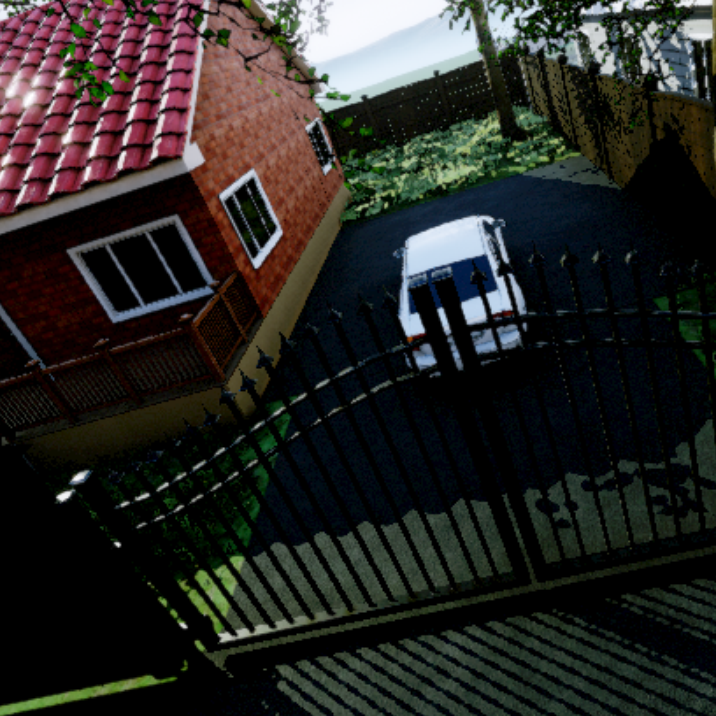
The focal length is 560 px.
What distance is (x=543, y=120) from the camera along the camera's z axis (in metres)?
19.4

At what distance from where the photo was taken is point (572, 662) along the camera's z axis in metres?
4.17

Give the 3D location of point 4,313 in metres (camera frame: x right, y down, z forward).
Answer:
(-5.92, -0.85, 10.55)

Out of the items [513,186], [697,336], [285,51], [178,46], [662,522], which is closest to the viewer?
[662,522]

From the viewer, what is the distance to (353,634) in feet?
17.0

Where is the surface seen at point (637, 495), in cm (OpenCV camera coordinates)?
(261, 126, 501)

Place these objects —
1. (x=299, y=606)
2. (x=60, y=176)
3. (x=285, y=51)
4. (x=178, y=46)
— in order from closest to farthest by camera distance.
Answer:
(x=299, y=606)
(x=60, y=176)
(x=178, y=46)
(x=285, y=51)

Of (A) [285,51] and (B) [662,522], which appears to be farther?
(A) [285,51]

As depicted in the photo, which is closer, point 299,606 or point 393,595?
point 393,595

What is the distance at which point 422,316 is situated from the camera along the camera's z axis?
11.5ft

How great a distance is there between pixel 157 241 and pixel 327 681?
23.4 feet

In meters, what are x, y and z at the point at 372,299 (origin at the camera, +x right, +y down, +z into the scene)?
(0.35, -1.19, 10.92)

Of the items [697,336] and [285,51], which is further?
[285,51]

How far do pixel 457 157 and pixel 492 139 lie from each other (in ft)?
4.96

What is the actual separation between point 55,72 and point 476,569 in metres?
11.0

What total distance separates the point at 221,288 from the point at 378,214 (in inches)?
319

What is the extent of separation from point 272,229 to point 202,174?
2.43 metres

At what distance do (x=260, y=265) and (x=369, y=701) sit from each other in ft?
24.5

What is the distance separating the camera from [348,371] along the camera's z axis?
12.6ft

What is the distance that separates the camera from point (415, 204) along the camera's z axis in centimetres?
1566

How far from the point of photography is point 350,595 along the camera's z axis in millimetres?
5512

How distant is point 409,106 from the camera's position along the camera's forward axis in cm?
2372

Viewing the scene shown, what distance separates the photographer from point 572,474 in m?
5.49
